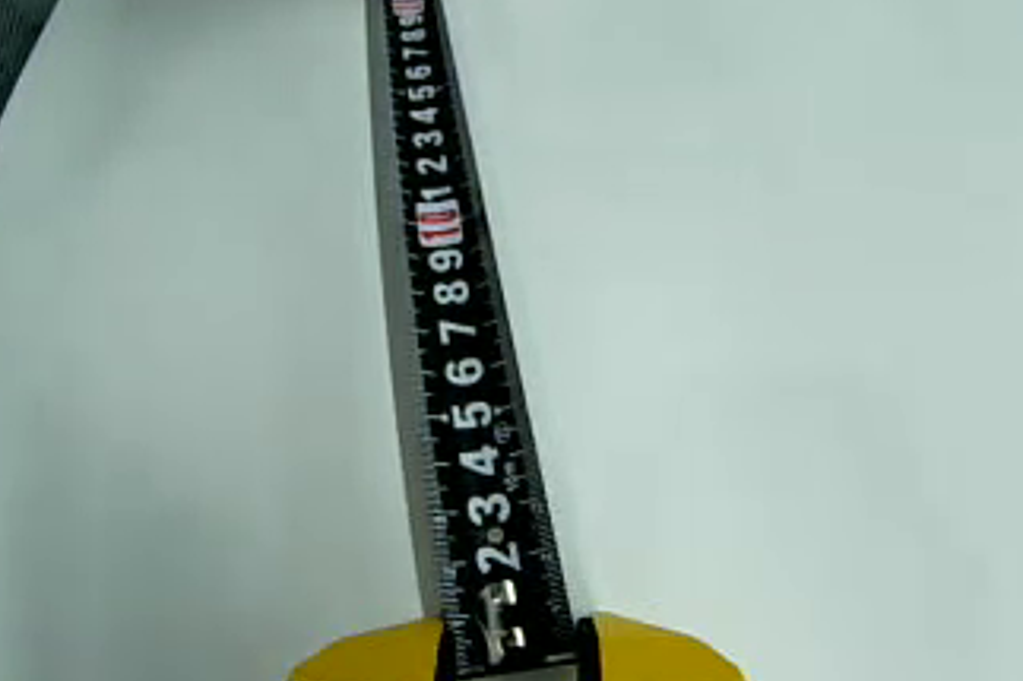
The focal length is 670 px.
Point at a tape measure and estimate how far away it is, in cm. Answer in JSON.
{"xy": [470, 457], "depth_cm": 13.3}
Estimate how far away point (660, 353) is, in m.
0.157
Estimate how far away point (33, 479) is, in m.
0.137
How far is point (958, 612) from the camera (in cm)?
12.1
